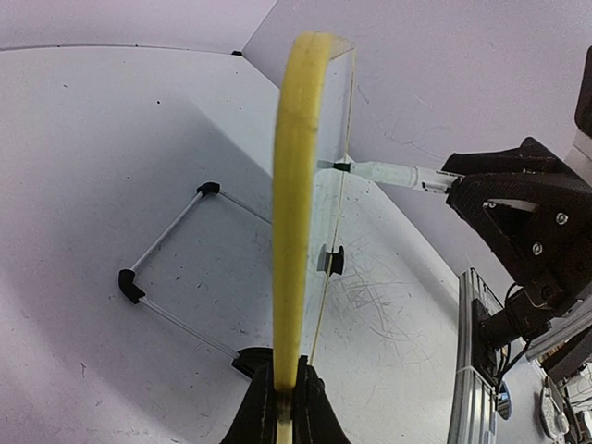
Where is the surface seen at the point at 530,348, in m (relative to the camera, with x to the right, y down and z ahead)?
(0.610, 0.332, 0.581)

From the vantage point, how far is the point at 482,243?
0.586 metres

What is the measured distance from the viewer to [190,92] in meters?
0.430

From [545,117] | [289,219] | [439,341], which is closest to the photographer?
[289,219]

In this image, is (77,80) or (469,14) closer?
(77,80)

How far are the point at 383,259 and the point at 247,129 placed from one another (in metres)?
0.280

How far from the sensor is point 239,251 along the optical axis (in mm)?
292

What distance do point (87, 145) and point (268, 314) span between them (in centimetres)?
23.1

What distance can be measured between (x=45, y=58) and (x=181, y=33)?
0.308m

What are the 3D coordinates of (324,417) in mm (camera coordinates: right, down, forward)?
(9, 48, 64)

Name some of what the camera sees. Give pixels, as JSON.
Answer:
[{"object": "black wire stand", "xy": [129, 285]}]

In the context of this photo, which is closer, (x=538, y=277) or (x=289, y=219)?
(x=289, y=219)

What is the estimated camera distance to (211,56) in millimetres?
568

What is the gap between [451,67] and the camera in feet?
1.698

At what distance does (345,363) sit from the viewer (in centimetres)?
27.5

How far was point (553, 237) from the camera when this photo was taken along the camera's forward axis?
4.89 inches

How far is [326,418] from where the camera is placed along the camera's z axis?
63 mm

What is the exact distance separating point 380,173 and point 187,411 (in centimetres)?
18.2
